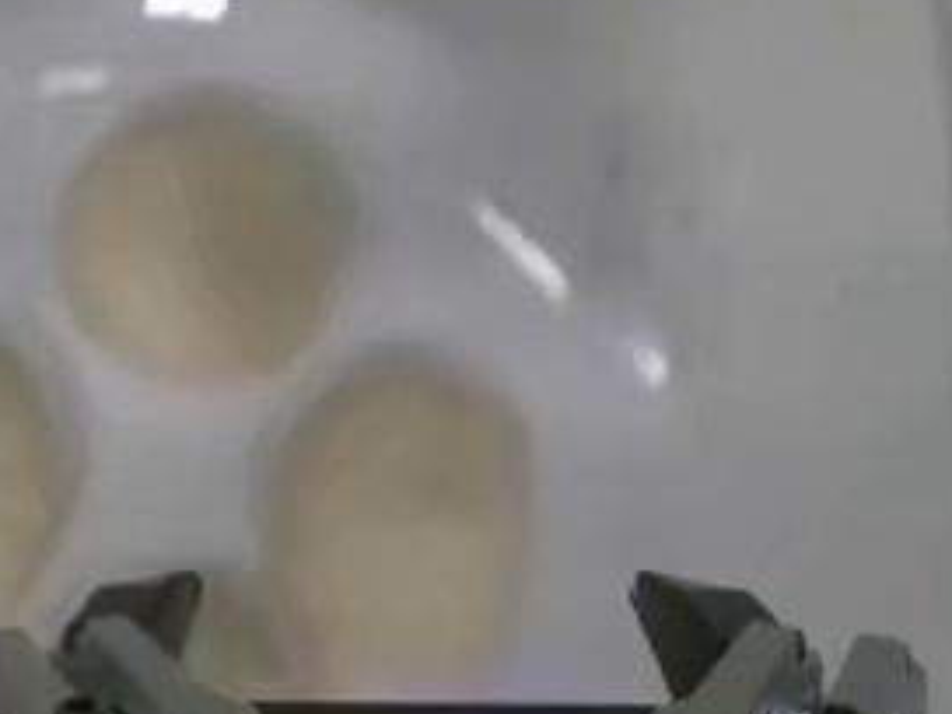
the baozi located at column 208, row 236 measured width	3 inches
